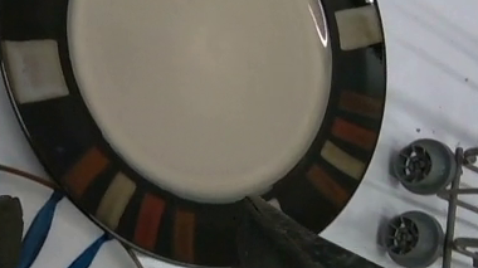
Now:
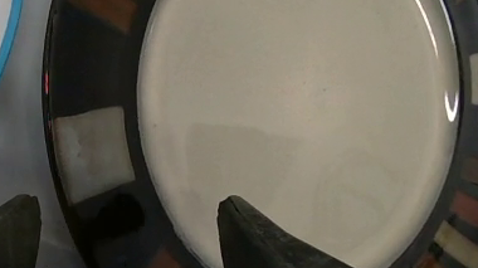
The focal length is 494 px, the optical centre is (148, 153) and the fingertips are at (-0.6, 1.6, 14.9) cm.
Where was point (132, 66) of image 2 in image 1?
[62, 11]
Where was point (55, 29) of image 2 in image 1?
out of view
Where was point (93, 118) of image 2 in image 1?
[34, 46]
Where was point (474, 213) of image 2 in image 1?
[351, 133]
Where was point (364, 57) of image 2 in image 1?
[249, 14]
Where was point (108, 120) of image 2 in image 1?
[46, 48]
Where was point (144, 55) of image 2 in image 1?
[71, 5]
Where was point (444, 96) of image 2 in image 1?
[318, 44]
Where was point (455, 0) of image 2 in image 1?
out of view
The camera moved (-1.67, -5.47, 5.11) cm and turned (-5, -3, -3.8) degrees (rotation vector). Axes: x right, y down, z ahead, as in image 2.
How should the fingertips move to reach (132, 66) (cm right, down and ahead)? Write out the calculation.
Match in image 1: (62, 11)
Lens distortion: small
With the camera's turn undone = (62, 11) rotated by (5, 3, 3.8) degrees = (97, -40)
Parallax in y = -40 - 66 = -106 px
Pixels from centre = -40 - 153 = -193 px
Depth = (focal length * move down - pixels from centre * move ahead) / parallax = (494 * (-5.47) - (-193) * 5.11) / (-106) = (-2702.18 - (-986.23)) / (-106) = -1715.95 / (-106) = 16.2 cm
Right of the camera = (x - centre x) * depth / focal length = (132 - 148) * 16.2 / 494 = -0.5 cm
Down from the camera = (y - centre y) * depth / focal length = (66 - 153) * 16.2 / 494 = -2.9 cm
From the fingertips = (right, down, depth) - fingertips = (-0.5, -2.9, 16.2) - (-0.6, 1.6, 14.9) = (0.1, -4.5, 1.3) cm
Is that point where the fingertips would close? no
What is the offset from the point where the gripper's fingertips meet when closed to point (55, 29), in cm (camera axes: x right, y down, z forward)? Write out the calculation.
Match in image 1: out of view, so can't triangulate
Depth ≈ 13.9 cm
Right of the camera = (x - centre x) * depth / focal length = (55 - 148) * 13.9 / 494 = -2.6 cm
Down from the camera = (y - centre y) * depth / focal length = (29 - 153) * 13.9 / 494 = -3.5 cm
From the fingertips = (right, down, depth) - fingertips = (-2.6, -3.5, 13.9) - (-0.6, 1.6, 14.9) = (-2.0, -5.1, -1.0) cm
Is that point where the fingertips would close? no
